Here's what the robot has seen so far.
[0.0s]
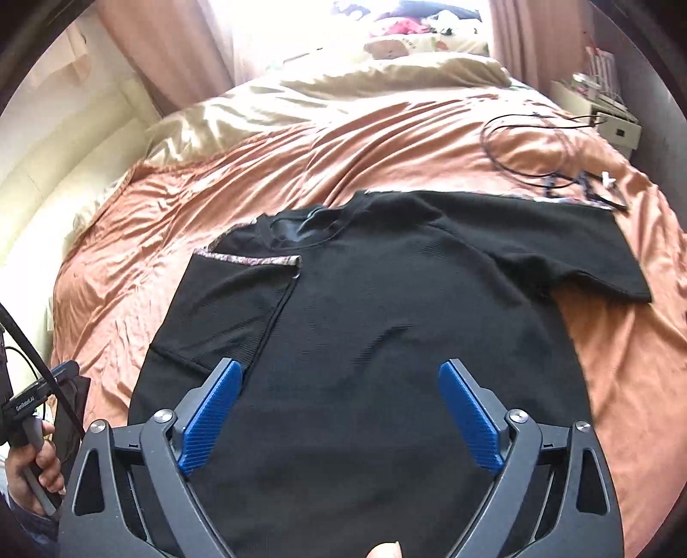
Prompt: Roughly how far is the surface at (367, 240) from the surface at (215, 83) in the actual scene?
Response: 131.8 centimeters.

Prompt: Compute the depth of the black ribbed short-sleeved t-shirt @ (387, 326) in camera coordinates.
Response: 31.3 centimeters.

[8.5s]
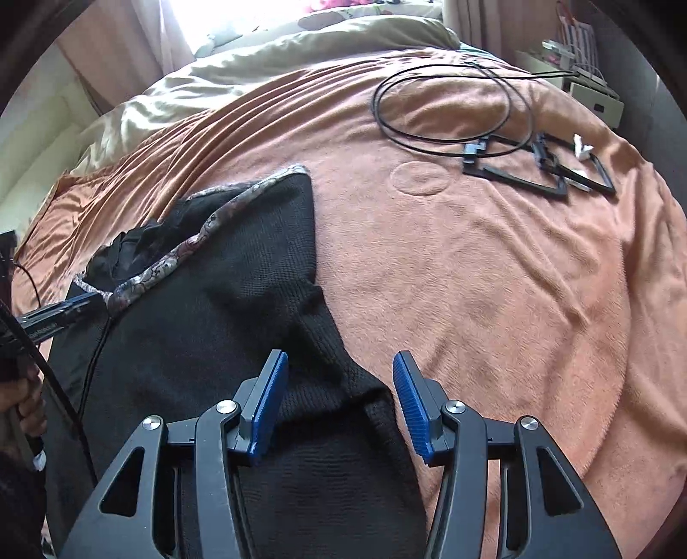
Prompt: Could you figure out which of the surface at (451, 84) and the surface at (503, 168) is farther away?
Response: The surface at (451, 84).

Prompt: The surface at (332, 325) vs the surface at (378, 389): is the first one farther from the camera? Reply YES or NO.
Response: YES.

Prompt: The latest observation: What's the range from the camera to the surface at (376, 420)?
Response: 13.8 centimeters.

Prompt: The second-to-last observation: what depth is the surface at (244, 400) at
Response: 30.2 centimeters.

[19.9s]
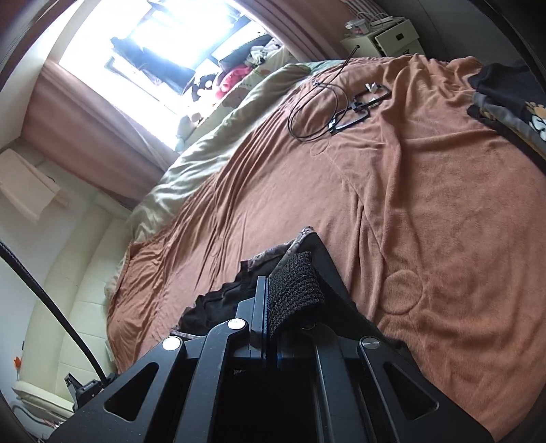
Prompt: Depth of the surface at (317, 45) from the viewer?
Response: 101.2 centimeters.

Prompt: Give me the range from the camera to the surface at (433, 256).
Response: 21.9 centimeters.

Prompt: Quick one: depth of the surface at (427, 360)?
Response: 15.9 centimeters.

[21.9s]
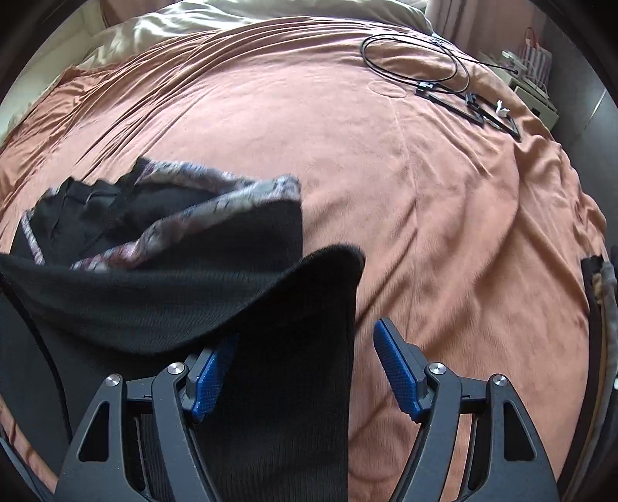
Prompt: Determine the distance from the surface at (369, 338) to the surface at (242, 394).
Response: 8.1 centimeters.

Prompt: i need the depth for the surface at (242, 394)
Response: 12.1 centimeters.

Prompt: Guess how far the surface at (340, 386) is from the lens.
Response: 12.0 centimeters.

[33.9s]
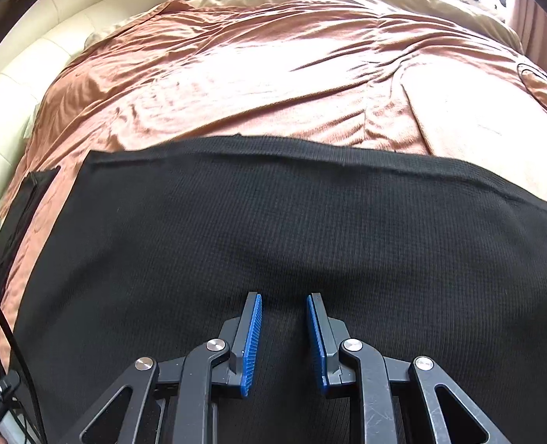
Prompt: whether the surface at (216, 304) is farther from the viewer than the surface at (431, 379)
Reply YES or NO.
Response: YES.

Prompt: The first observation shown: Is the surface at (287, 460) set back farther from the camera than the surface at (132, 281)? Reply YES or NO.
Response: NO.

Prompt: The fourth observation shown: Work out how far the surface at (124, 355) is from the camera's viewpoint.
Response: 11.9 centimeters.

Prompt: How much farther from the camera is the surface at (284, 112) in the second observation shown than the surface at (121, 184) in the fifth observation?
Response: 12.5 centimeters.

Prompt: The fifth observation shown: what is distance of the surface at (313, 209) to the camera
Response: 15.8 centimeters.

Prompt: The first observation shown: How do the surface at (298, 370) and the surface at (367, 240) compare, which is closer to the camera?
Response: The surface at (298, 370).

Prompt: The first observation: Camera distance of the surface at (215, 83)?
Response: 98.4 centimeters.

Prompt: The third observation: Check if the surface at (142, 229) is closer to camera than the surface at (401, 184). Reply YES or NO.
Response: NO.

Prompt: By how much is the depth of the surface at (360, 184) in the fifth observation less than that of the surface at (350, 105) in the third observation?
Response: 33.3 centimeters.

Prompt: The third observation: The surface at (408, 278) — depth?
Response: 23.4 centimeters.

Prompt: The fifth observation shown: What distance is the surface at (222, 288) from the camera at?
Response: 14.5 centimeters.

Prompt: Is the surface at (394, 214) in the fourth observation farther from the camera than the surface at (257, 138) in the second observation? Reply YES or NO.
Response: NO.

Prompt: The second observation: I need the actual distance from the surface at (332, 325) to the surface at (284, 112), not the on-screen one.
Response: 33.5 centimeters.

